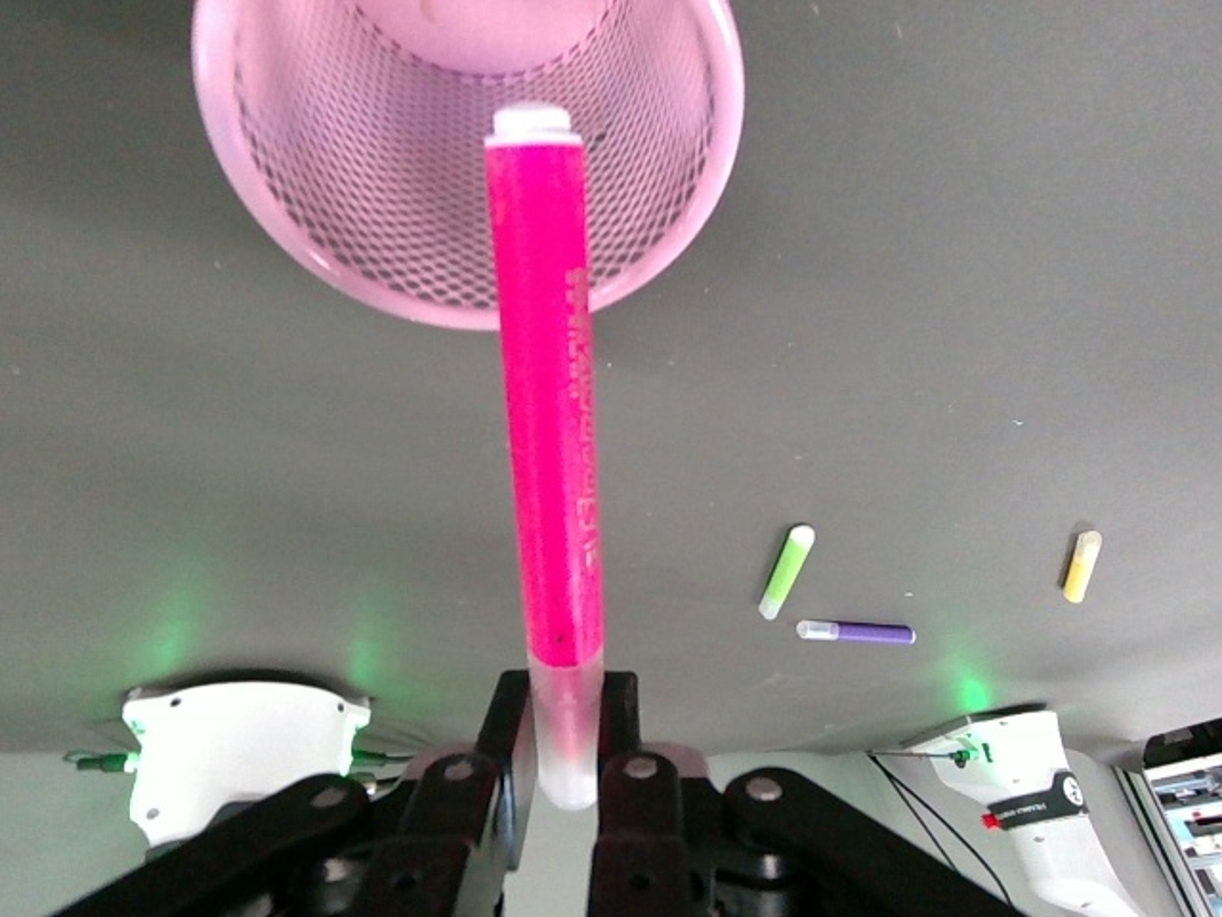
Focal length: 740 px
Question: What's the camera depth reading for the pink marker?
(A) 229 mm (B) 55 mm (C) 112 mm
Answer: (C)

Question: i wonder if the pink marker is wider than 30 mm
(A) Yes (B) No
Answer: (B)

